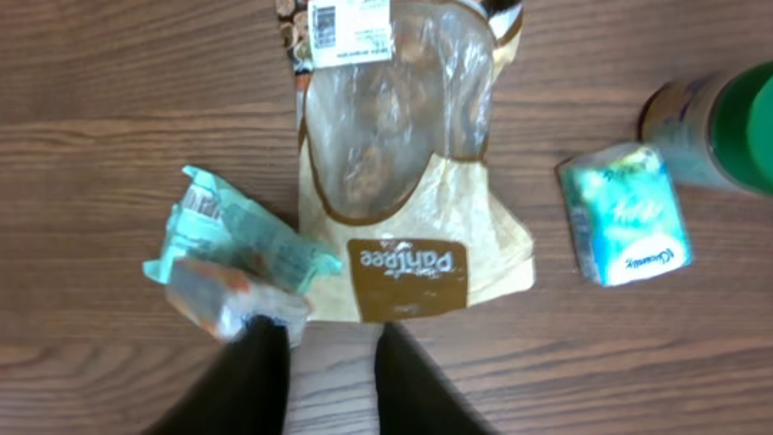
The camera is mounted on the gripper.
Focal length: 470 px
On which side, left or right, of the fingers is the jar at (x=712, y=119)?

Right

On which side, left or right, of the fingers is the teal packet at (x=631, y=241)?

Right

Moving forward 190 millimeters along where it's aimed, does the hand stay short of the jar at (x=712, y=119)? True or false?

False

How far in front of the end effector tip, along its axis, is the teal packet at (x=631, y=241)?

Approximately 153 millimeters

